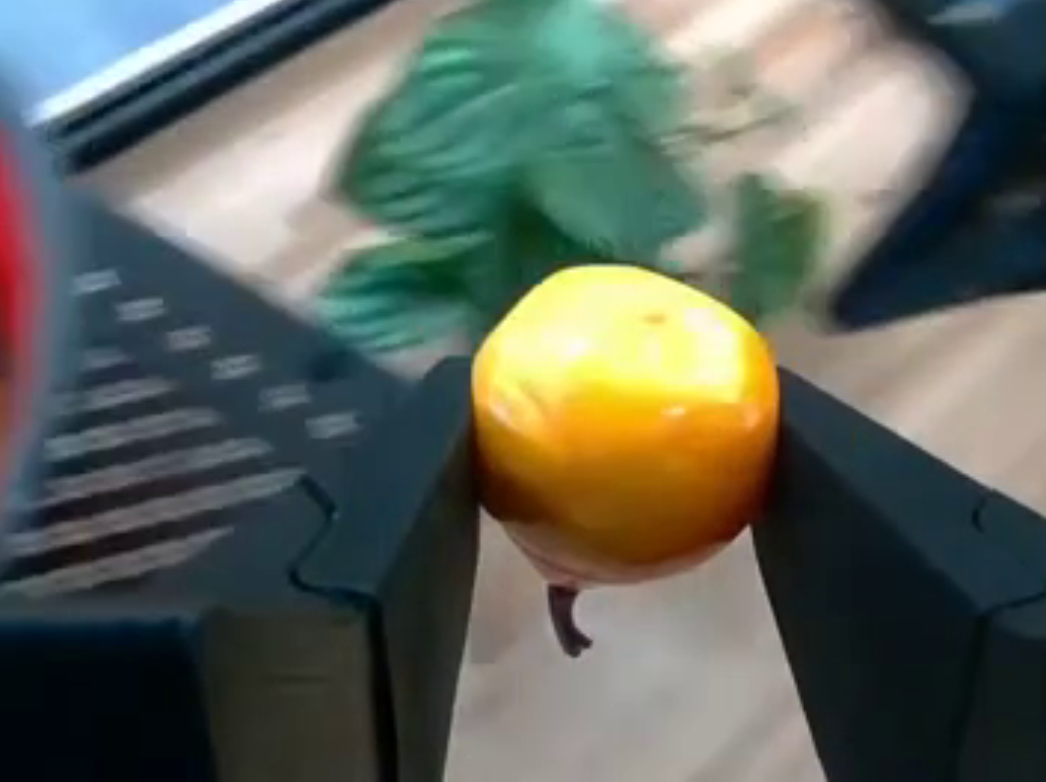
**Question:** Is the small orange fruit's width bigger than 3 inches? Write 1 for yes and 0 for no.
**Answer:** 0

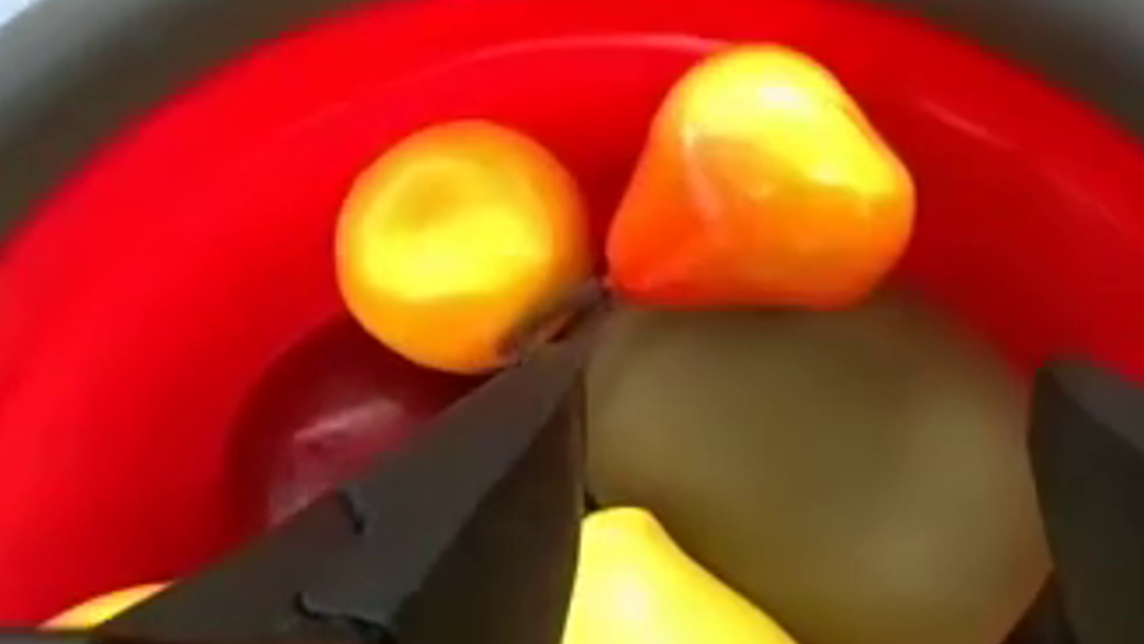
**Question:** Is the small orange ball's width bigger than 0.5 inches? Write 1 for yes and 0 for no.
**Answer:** 1

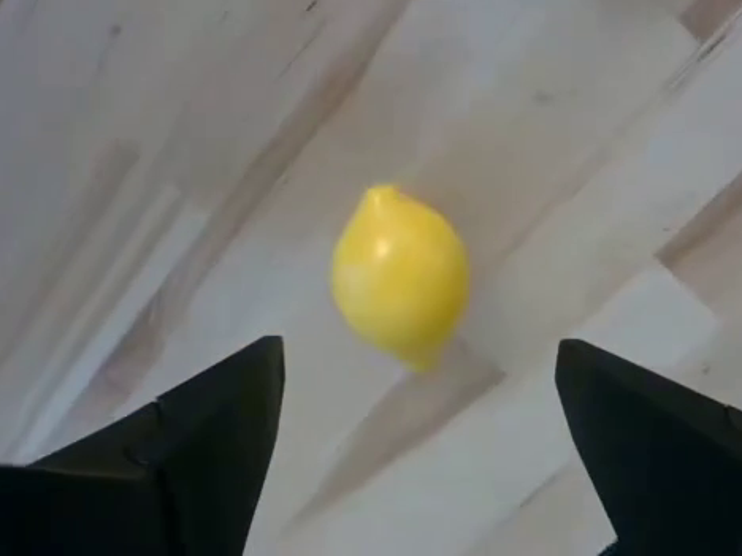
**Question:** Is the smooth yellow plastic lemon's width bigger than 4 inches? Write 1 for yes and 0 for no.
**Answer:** 0

